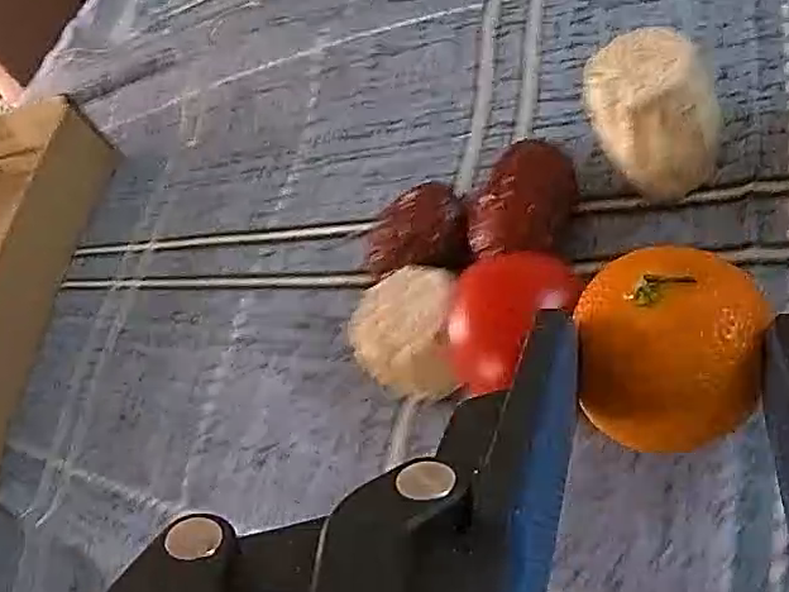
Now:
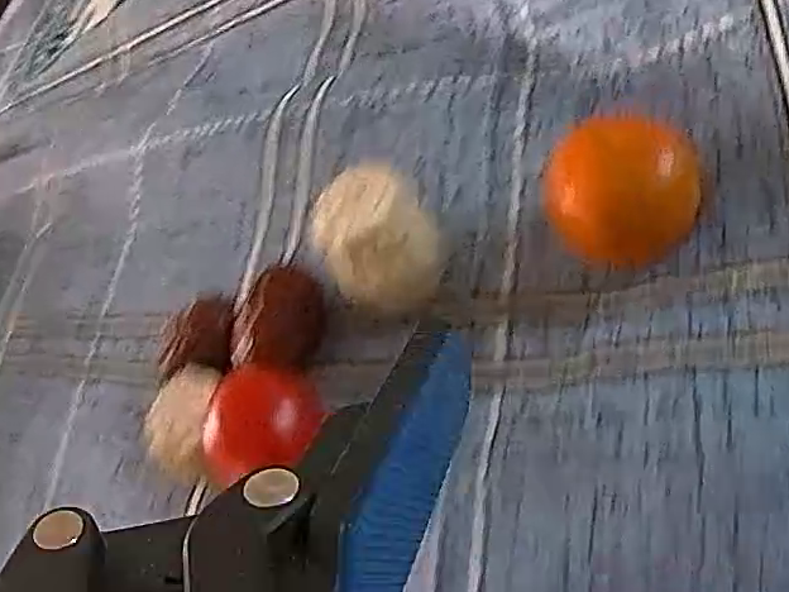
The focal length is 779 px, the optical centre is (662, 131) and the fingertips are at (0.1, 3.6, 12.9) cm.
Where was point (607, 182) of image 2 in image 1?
out of view
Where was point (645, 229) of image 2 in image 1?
out of view
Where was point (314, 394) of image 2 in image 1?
[577, 285]
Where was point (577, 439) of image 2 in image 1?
out of view
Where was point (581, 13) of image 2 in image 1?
out of view
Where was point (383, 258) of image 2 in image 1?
[670, 128]
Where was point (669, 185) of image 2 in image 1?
out of view
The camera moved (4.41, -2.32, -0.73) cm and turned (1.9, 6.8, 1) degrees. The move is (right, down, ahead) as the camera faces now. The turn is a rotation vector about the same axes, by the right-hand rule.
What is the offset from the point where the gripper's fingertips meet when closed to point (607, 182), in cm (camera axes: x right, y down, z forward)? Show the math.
Same point in image 1: out of view, so can't triangulate
Depth ≈ 15.7 cm
Right of the camera = (x - centre x) * depth / focal length = (607 - 662) * 15.7 / 779 = -1.1 cm
Down from the camera = (y - centre y) * depth / focal length = (182 - 131) * 15.7 / 779 = 1.0 cm
Offset = (right, down, depth) - fingertips = (-1.1, 1.0, 15.7) - (0.1, 3.6, 12.9) = (-1.2, -2.6, 2.8) cm
Would the fingertips close on that exact spot? no
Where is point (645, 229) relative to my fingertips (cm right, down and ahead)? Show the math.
Same point in image 1: out of view, so can't triangulate
Depth ≈ 15.7 cm
Right of the camera = (x - centre x) * depth / focal length = (645 - 662) * 15.7 / 779 = -0.3 cm
Down from the camera = (y - centre y) * depth / focal length = (229 - 131) * 15.7 / 779 = 2.0 cm
Offset = (right, down, depth) - fingertips = (-0.3, 2.0, 15.7) - (0.1, 3.6, 12.9) = (-0.4, -1.6, 2.8) cm
Would the fingertips close on that exact spot? no
